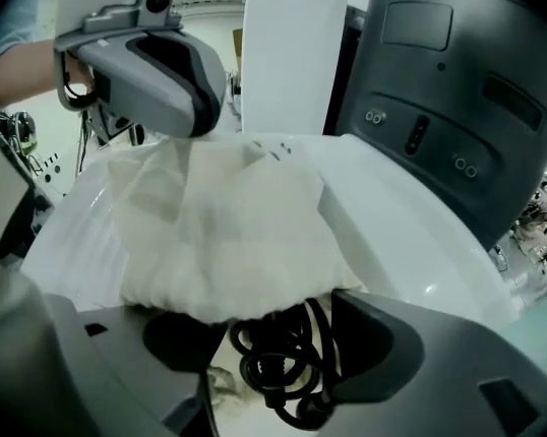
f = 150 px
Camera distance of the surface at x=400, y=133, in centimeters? ~24.6 cm
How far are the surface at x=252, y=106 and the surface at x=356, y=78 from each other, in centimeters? ~29.5 cm
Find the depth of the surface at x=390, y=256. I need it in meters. ~0.106 m
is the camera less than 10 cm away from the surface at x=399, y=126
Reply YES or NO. NO
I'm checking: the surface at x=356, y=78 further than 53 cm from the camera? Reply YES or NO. NO
